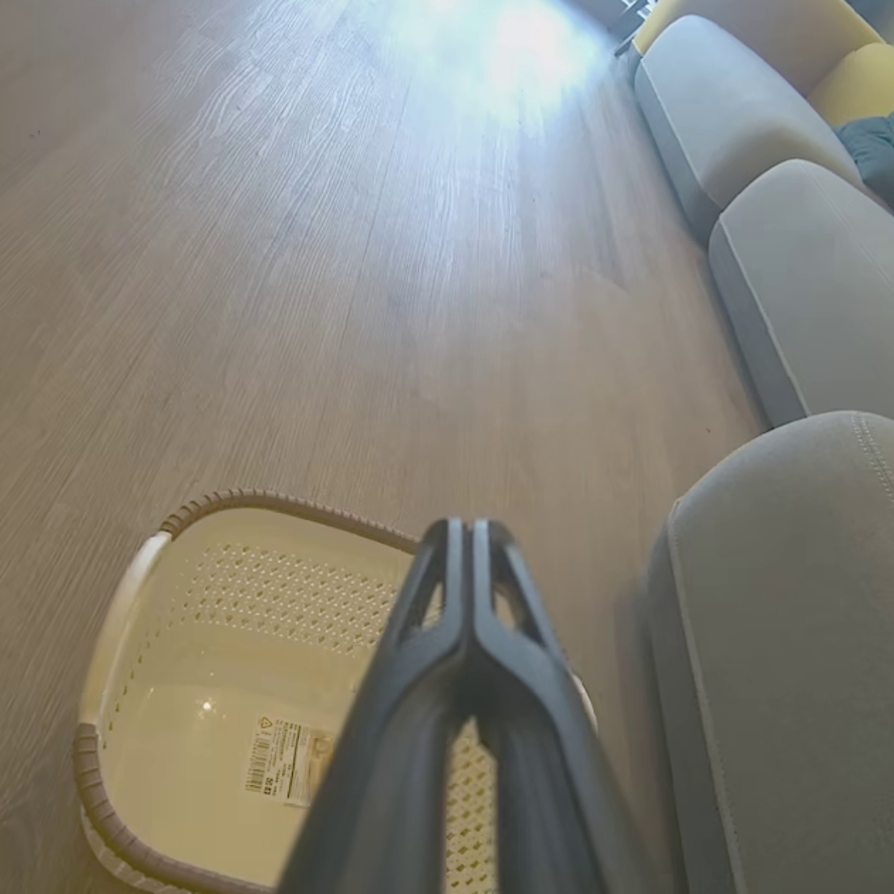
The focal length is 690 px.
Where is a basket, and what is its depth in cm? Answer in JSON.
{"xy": [255, 592], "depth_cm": 50.1}
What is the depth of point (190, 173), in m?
0.863
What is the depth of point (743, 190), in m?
1.640
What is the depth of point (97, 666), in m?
0.336
